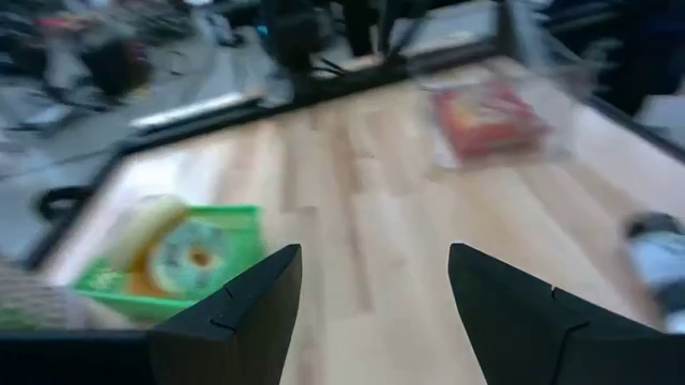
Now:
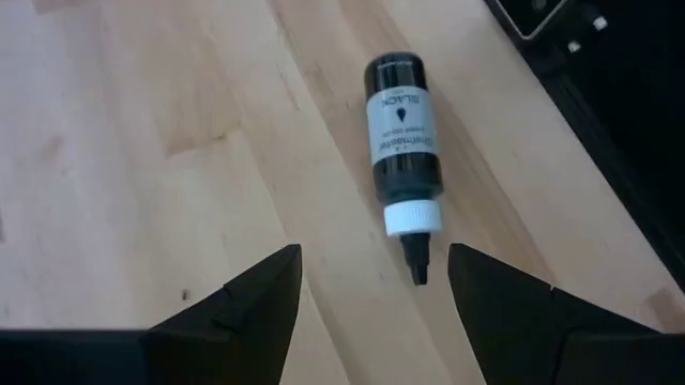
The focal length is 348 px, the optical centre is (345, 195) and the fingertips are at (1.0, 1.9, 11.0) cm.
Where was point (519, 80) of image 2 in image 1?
out of view
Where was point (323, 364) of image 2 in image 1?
out of view
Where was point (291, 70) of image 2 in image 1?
[557, 231]
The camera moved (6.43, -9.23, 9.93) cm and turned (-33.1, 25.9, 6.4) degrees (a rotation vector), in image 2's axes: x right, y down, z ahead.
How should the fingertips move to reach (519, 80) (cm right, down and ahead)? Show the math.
Same point in image 1: out of view, so can't triangulate
Estimated depth ≈ 22.5 cm
Right of the camera ≈ 11.4 cm
Down from the camera ≈ -7.5 cm
Offset = (right, down, depth) − fingertips = (11.4, -7.5, 22.5) − (1.0, 1.9, 11.0) = (10.4, -9.4, 11.5) cm
Would the fingertips close on that exact spot? no
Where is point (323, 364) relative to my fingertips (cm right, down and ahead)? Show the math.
Same point in image 1: out of view, so can't triangulate
Estimated depth ≈ 17.0 cm
Right of the camera = (x − centre x) × depth ÷ focal length = (323 − 345) × 17.0 ÷ 348 = -1.1 cm
Down from the camera = (y − centre y) × depth ÷ focal length = (364 − 195) × 17.0 ÷ 348 = 8.3 cm
Offset = (right, down, depth) − fingertips = (-1.1, 8.3, 17.0) − (1.0, 1.9, 11.0) = (-2.1, 6.4, 6.0) cm
Would the fingertips close on that exact spot? no
